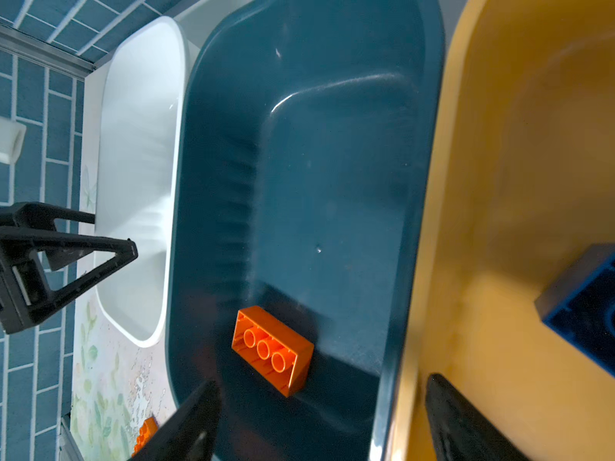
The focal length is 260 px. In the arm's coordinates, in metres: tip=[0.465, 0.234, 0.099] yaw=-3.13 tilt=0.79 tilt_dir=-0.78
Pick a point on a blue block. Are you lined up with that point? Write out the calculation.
Blue block: at (610, 304)
Where the gripper would land, going straight down: (391, 336)
Gap right in the image ≈ 0.083 m
Gap up in the image ≈ 0.031 m
Image right, in the arm's axes = (cos(yaw), sin(yaw)) = (cos(-3.13), sin(-3.13)) = (-1.000, -0.012)
Image up, in the arm's axes = (-sin(yaw), cos(yaw)) = (0.012, -1.000)
Move = gap right × image right + gap up × image up = 0.083 × (-1.000, -0.012) + 0.031 × (0.012, -1.000) = (-0.083, -0.032) m
Target = tip + move = (0.465, 0.234) + (-0.083, -0.032) = (0.382, 0.202) m
Distance to move = √((-0.083)² + (-0.032)²) = 0.089 m
Lined up (within 0.02 m)? 0.089 ≥ 0.02, so no
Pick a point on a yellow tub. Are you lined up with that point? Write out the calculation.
Yellow tub: at (556, 173)
Where the gripper would land, going straight down: (391, 336)
Gap right in the image ≈ 0.078 m
Gap up in the image ≈ 0.080 m
Image right, in the arm's axes = (cos(yaw), sin(yaw)) = (cos(-3.13), sin(-3.13)) = (-1.000, -0.012)
Image up, in the arm's axes = (-sin(yaw), cos(yaw)) = (0.012, -1.000)
Move = gap right × image right + gap up × image up = 0.078 × (-1.000, -0.012) + 0.080 × (0.012, -1.000) = (-0.077, -0.081) m
Target = tip + move = (0.465, 0.234) + (-0.077, -0.081) = (0.388, 0.153) m
Distance to move = √((-0.077)² + (-0.081)²) = 0.112 m
Lined up (within 0.02 m)? 0.112 ≥ 0.02, so no
